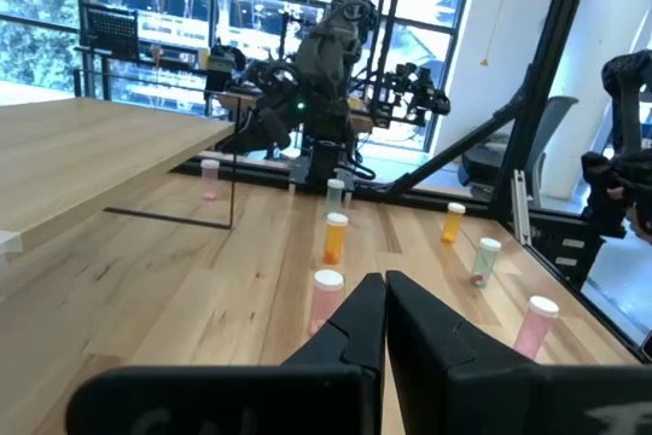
Along its own axes, the gripper should go toward the pink bottle seen at (x=542, y=313) by 7 inches right and 6 inches down.
Distance from the claw tips to the small orange bottle seen at (x=336, y=219) is estimated at 15 inches.
Along the gripper's pointing direction, the pink bottle seen at (x=542, y=313) lies ahead of the fingertips by 9 inches.
